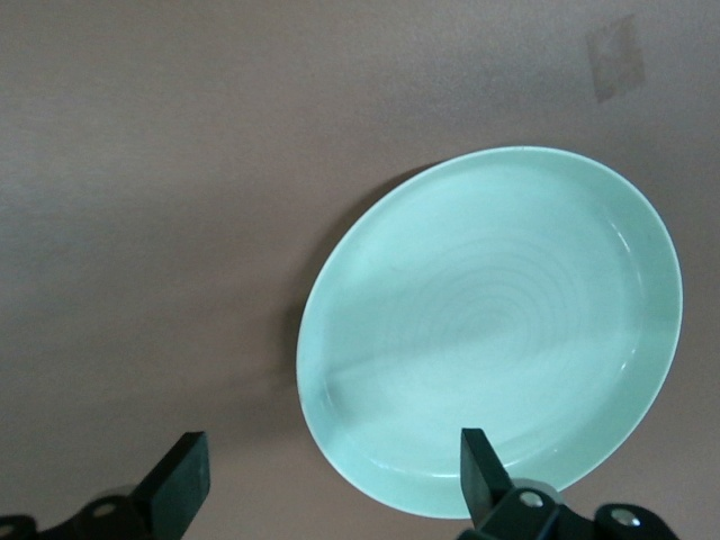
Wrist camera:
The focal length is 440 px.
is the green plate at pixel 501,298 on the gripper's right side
Yes.

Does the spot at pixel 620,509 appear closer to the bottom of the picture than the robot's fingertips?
Yes.

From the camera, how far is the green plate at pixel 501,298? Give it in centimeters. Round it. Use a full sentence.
The green plate at pixel 501,298 is at a depth of 21 centimetres.

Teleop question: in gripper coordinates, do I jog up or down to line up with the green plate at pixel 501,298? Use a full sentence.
For pointing at the green plate at pixel 501,298, the required vertical shift in the tool frame is up.

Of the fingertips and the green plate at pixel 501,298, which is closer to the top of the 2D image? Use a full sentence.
The green plate at pixel 501,298 is closer to the top edge than the fingertips.

